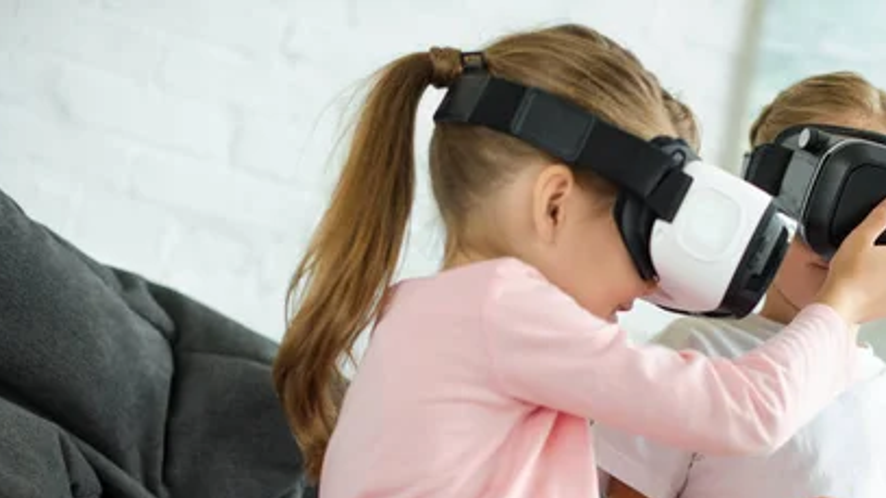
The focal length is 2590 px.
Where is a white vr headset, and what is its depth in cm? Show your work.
Pixel: (656, 194)
Opposite edges: (464, 72), (769, 281)
Apparent size = sqrt((769 - 464)^2 + (281 - 72)^2) = 370 px
True size: about 27.1 cm
Depth = focal length * true size / apparent size = 2590 * 27.1 / 370 = 189.7 cm
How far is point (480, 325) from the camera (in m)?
1.841
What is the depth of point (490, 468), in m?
1.842
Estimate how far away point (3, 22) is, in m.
2.770
